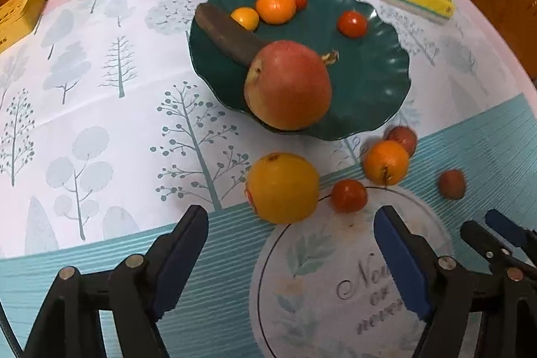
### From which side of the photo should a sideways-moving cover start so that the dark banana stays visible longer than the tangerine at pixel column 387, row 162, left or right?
right

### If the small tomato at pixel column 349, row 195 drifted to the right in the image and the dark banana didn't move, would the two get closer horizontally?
no

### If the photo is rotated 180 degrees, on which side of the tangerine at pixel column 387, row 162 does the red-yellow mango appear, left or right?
right

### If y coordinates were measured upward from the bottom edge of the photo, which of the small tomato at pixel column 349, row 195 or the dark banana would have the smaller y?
the small tomato

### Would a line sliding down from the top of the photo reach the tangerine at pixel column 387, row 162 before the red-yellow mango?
no

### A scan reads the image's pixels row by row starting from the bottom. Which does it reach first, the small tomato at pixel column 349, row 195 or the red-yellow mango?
the small tomato

